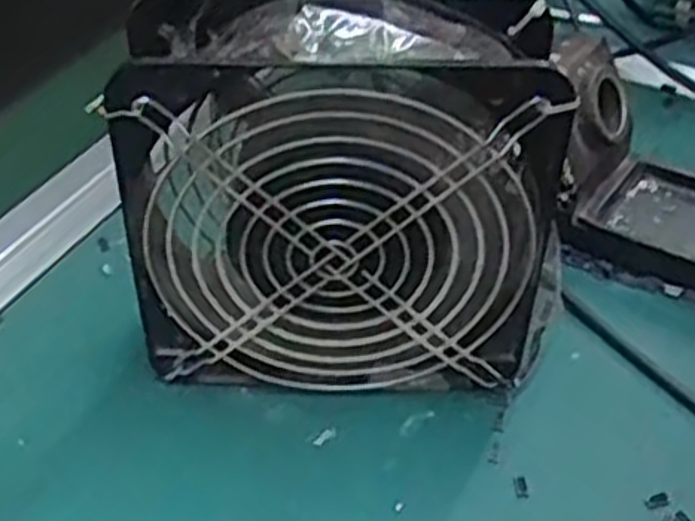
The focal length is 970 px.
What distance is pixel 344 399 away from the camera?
15.44 inches

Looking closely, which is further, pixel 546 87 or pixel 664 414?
pixel 664 414

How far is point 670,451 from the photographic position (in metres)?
0.377

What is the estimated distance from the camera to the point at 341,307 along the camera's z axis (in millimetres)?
362

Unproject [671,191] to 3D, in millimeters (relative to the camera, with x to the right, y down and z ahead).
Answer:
(158, -33, 482)

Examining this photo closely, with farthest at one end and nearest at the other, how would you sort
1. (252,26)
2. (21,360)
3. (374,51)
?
(21,360) → (252,26) → (374,51)

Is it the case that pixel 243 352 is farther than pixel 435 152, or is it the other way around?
pixel 243 352

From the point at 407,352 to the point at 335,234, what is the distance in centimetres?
6.5

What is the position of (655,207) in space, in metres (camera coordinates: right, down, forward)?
(0.147, -0.025, 0.472)

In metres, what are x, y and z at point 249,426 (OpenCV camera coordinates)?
(-0.039, 0.066, 0.381)

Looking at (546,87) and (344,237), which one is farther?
(344,237)

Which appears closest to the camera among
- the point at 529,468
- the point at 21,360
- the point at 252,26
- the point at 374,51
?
the point at 374,51

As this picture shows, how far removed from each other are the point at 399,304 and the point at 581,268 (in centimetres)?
12.8

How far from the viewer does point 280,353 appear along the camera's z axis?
1.247 feet

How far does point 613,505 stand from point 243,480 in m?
0.139

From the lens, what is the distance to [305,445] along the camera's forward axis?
374 mm

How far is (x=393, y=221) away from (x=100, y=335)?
15.8 cm

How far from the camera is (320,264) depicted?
1.142ft

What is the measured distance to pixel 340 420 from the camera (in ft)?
1.258

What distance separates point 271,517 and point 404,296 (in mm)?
94

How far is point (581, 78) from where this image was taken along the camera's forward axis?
452mm

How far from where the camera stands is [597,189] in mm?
467

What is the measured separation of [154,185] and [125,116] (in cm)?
3.0
